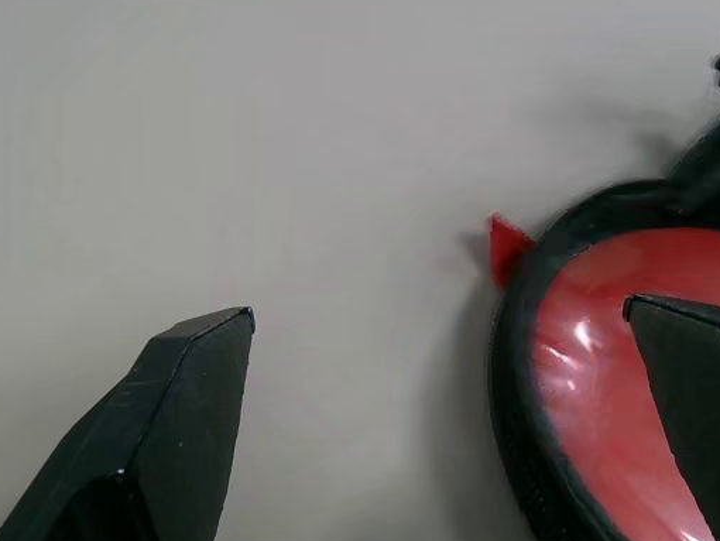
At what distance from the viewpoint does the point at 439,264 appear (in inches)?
7.57

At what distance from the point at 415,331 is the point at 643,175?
0.145 metres

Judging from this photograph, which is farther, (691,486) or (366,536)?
(366,536)

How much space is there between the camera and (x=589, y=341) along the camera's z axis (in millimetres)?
159

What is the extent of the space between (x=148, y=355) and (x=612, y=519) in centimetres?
10.5

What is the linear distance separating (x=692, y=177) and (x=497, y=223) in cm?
7.7

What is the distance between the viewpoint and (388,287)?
0.183 metres

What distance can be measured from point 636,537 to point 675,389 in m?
0.055

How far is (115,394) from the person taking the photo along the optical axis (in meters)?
0.070

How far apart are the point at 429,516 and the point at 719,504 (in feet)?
0.231

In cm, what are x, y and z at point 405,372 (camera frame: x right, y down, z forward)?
(1.3, 2.9, 15.9)

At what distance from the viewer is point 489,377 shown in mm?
157

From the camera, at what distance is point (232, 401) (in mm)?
94

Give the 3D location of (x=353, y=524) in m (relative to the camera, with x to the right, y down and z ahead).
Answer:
(-0.001, 0.057, 0.125)

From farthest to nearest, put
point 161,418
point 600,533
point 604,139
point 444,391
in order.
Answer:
point 604,139 > point 444,391 > point 600,533 > point 161,418

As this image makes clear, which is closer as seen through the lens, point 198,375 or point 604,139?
point 198,375

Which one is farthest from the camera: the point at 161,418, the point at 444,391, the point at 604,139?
the point at 604,139

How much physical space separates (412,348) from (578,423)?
0.164ft

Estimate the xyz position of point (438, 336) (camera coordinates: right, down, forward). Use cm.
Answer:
(2.4, 2.0, 17.0)

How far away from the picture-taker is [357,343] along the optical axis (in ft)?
0.541

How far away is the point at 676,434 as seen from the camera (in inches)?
3.35

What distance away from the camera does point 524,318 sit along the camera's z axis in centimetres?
15.9

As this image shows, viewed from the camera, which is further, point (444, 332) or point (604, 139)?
point (604, 139)
